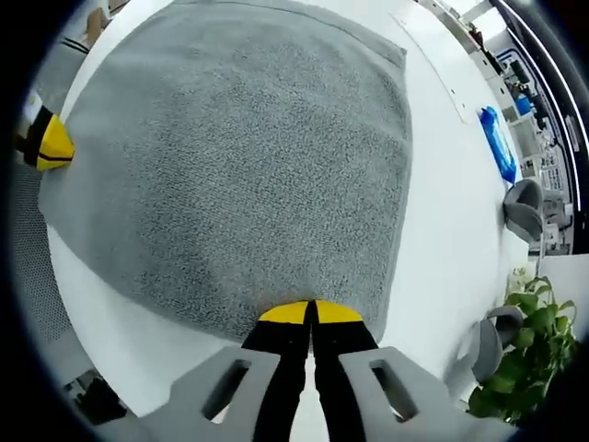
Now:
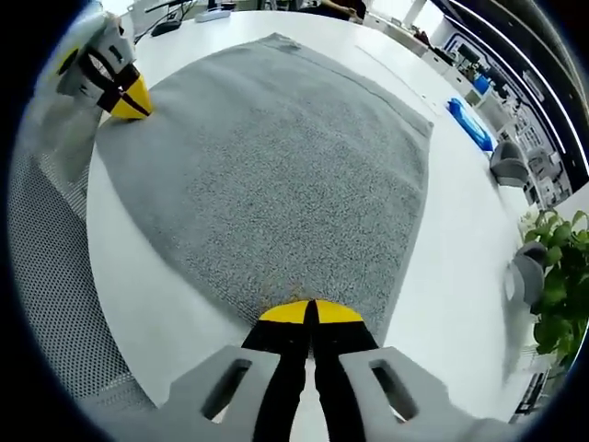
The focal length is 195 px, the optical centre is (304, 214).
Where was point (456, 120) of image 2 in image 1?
[485, 133]
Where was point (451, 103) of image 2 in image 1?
[485, 111]
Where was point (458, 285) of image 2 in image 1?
hidden
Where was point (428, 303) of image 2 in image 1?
hidden
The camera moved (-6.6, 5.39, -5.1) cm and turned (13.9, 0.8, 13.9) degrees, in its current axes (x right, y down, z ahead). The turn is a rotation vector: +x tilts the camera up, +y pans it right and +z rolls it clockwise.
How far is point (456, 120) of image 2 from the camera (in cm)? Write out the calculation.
In image 1: (485, 133)
Lens distortion: too large to triangulate
Depth ≈ 34.3 cm
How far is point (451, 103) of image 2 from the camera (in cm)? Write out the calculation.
In image 1: (485, 111)
Lens distortion: too large to triangulate
Depth ≈ 34.1 cm
